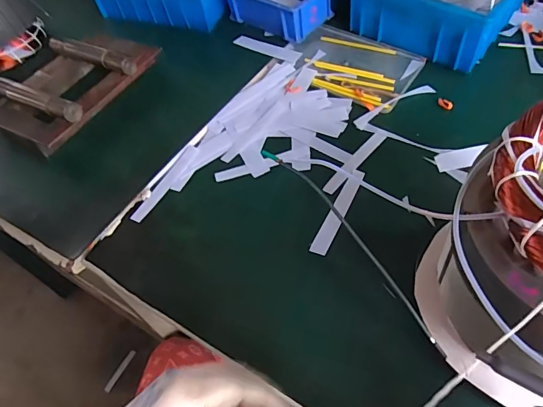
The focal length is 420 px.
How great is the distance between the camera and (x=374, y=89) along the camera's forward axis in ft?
1.740

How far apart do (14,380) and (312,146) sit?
49.19 inches

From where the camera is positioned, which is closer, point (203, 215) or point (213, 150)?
point (203, 215)

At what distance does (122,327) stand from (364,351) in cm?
111.1

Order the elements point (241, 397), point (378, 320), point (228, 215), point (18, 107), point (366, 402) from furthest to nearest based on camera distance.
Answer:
point (18, 107) > point (228, 215) > point (378, 320) > point (366, 402) > point (241, 397)

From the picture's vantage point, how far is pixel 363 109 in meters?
0.511

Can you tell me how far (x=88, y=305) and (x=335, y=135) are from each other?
1.106 metres

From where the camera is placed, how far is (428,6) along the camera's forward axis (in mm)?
506

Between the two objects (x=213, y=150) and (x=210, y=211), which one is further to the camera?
(x=213, y=150)

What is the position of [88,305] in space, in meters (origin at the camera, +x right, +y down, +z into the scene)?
(-0.542, 0.306, 1.326)

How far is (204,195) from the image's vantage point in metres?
0.471

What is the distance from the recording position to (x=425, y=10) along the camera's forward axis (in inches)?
20.13

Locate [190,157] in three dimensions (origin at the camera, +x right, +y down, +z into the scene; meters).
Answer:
(-0.092, -0.054, 0.502)

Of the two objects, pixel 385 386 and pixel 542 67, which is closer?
pixel 385 386

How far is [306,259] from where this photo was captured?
0.407 meters

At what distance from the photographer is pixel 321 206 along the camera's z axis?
44.0cm

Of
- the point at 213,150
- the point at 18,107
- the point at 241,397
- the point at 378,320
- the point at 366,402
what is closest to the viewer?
the point at 241,397

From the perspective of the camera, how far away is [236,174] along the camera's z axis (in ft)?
1.575

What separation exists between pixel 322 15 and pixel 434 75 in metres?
0.187

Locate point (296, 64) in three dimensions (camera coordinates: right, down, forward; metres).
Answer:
(0.035, -0.189, 0.572)

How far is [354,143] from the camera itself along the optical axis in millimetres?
485

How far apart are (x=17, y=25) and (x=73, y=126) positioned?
0.823ft

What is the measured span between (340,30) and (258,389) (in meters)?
0.511
